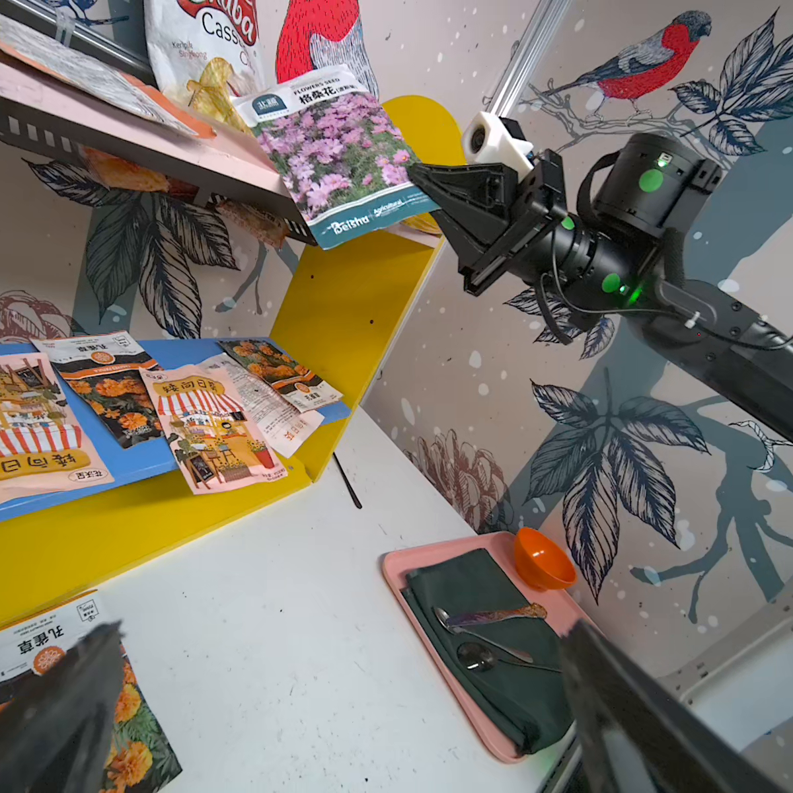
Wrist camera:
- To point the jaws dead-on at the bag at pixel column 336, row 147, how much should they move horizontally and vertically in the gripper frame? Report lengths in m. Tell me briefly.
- It's 0.01 metres to the left and 0.09 metres up.
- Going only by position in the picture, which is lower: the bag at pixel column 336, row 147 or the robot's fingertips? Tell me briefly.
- The robot's fingertips are lower in the picture.
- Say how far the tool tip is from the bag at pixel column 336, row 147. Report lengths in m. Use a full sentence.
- From the fingertips, the distance to the bag at pixel column 336, row 147 comes to 0.34 metres.
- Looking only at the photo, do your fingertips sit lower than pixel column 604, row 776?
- No.
